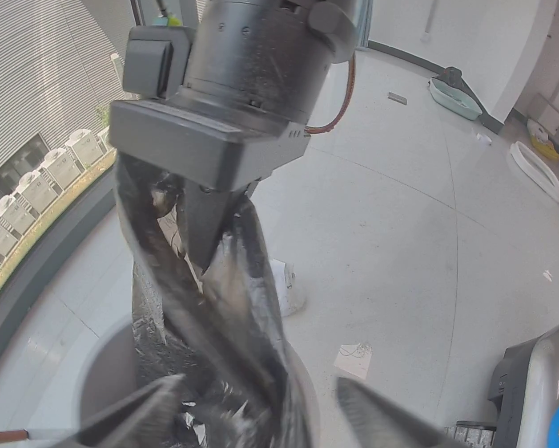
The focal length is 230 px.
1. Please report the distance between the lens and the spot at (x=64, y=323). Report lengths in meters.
Its depth is about 0.346 m.
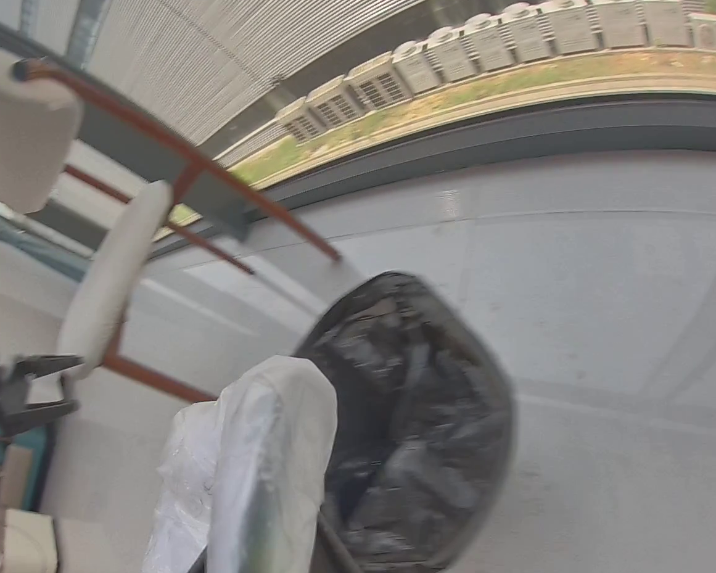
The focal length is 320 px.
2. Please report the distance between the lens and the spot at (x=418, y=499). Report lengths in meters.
Its depth is about 0.207 m.
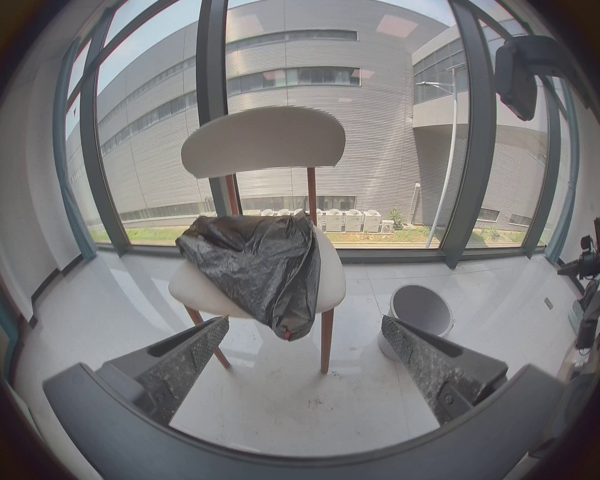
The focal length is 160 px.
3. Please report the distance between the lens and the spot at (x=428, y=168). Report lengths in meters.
Its depth is about 0.717 m.
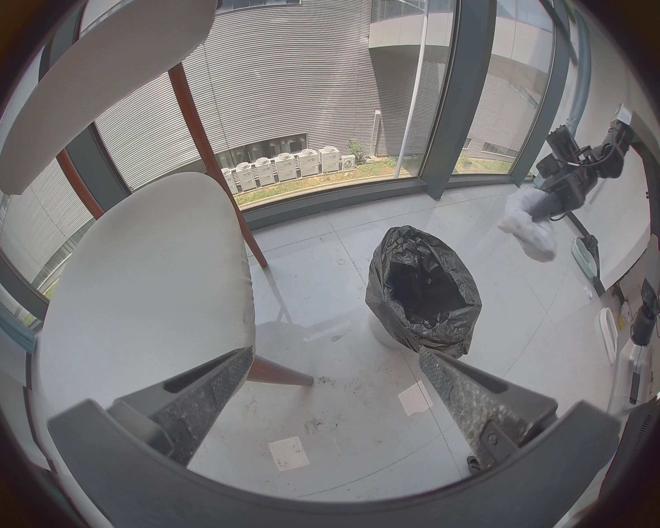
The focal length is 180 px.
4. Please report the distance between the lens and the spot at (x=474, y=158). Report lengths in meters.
Its depth is about 0.961 m.
